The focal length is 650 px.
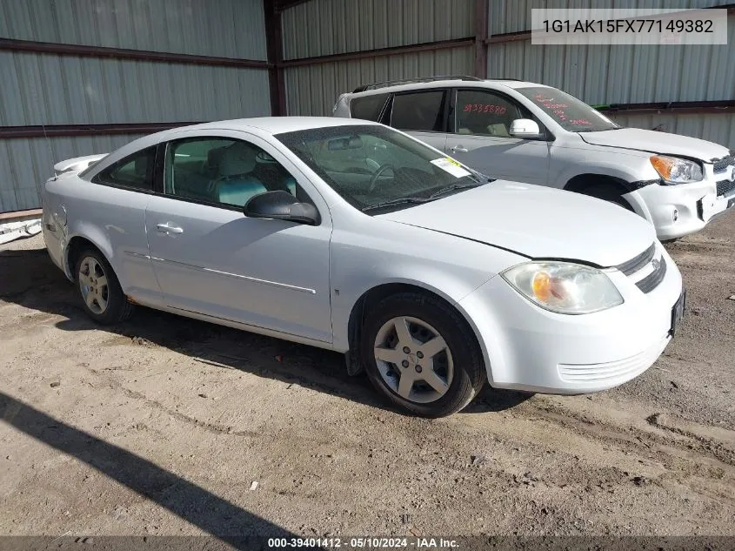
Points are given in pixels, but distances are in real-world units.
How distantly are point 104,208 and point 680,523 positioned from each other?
412 centimetres

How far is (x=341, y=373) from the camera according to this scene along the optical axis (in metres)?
4.14

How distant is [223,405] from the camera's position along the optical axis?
3820 millimetres

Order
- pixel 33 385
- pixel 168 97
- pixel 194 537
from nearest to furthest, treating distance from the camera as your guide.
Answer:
pixel 194 537 → pixel 33 385 → pixel 168 97

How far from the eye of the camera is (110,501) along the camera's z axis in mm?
2961

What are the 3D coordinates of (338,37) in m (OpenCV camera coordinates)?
(-0.62, -5.14, 14.16)

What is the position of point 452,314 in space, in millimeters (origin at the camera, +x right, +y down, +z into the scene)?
(423, 194, 3242)

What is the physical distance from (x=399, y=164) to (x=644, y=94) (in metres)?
7.51

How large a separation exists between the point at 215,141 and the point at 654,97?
323 inches

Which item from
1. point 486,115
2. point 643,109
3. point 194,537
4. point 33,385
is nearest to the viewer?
point 194,537

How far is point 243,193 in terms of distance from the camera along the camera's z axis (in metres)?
4.18

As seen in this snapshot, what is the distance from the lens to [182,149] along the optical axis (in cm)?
455

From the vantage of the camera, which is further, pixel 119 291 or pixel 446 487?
pixel 119 291

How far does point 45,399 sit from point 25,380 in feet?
1.33

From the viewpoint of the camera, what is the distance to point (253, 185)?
4.14m

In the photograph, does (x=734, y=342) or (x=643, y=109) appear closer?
(x=734, y=342)

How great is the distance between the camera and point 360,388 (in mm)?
3930

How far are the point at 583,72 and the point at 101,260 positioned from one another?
8.64m

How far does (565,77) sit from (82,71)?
818cm

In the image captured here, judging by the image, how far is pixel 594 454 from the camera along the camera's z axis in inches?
123

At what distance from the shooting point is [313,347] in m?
4.57

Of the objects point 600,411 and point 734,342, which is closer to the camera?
point 600,411

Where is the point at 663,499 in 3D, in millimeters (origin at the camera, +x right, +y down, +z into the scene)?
(1254, 948, 2771)
